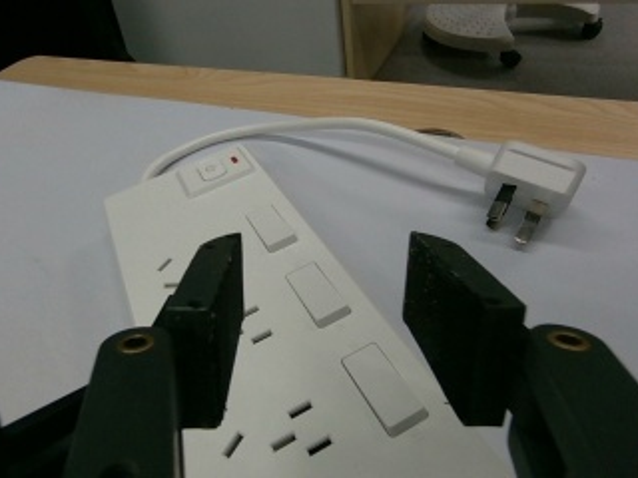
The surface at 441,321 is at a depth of 8.8 cm.
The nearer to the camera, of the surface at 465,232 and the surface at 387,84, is the surface at 465,232.
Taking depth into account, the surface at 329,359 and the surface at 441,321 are 6.9 cm apart.
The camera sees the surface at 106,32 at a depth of 126.9 cm.
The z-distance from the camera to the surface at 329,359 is 14.9 cm.
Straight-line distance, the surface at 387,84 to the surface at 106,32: 124.8 cm.
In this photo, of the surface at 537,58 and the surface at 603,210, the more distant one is the surface at 537,58.
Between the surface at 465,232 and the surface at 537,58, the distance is 167.1 cm.
